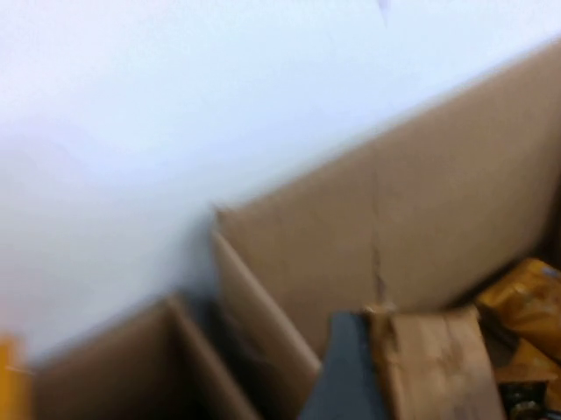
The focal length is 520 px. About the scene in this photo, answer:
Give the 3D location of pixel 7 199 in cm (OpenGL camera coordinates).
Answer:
(-10.4, 0.5, -20.0)

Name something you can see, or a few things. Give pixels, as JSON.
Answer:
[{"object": "brown snack packet", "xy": [434, 362]}]

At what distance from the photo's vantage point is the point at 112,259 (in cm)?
24.2

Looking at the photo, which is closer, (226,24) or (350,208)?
(226,24)

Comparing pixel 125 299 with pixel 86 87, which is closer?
pixel 86 87

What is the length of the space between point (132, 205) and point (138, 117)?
0.042 metres

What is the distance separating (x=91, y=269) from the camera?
239 mm

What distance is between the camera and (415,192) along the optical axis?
11.50 inches

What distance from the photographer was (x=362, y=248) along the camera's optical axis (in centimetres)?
29.4

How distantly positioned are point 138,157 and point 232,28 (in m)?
0.065

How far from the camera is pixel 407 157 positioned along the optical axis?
0.272 meters

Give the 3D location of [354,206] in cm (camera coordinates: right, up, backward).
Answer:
(3.8, 0.3, -27.1)

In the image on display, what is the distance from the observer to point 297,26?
0.742 ft

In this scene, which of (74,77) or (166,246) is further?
(166,246)

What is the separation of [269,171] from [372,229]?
0.233ft

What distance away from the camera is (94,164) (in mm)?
211

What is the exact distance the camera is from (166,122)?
21.7cm

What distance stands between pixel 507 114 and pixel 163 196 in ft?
0.643
